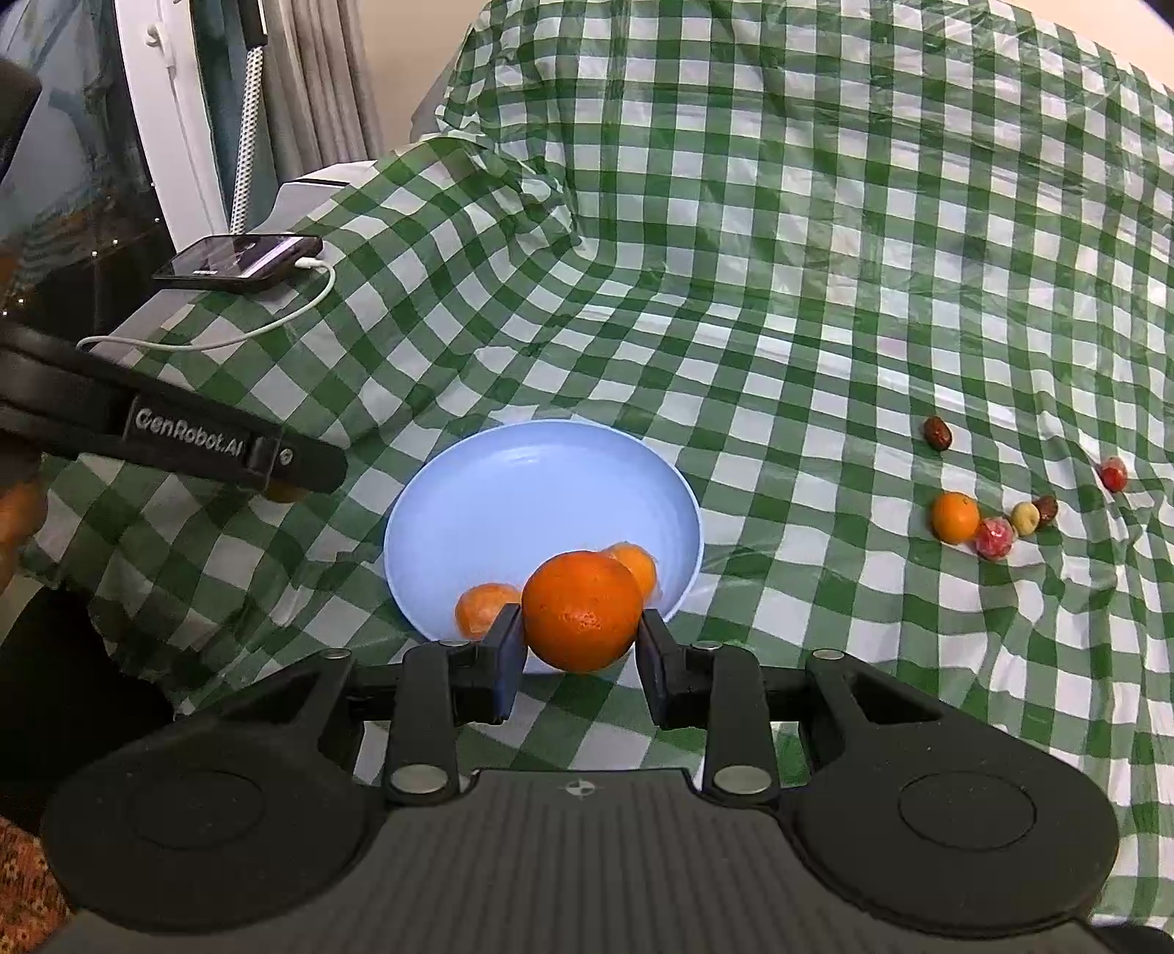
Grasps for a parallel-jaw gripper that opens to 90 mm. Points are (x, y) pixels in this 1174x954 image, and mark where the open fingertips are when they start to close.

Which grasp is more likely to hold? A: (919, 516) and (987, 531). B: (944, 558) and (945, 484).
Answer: B

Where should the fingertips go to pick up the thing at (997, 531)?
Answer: [[925, 501], [1015, 556]]

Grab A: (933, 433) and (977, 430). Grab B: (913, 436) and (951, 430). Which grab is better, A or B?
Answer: B

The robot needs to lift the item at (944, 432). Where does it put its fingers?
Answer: [[905, 434], [964, 440]]

